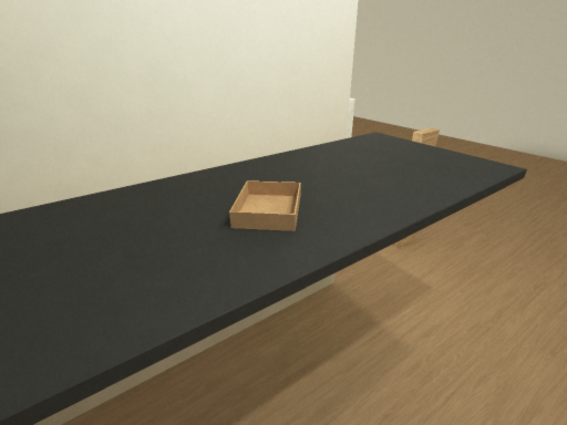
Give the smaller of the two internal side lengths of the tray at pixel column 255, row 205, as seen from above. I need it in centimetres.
about 12.2 centimetres

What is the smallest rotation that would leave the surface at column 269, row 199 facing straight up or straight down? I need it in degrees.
about 2°

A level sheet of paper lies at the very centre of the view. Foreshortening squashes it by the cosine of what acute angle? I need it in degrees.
about 62°

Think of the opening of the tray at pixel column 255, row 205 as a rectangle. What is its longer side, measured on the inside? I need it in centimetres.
about 15.1 centimetres

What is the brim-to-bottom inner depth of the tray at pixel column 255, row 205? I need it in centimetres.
about 3.4 centimetres

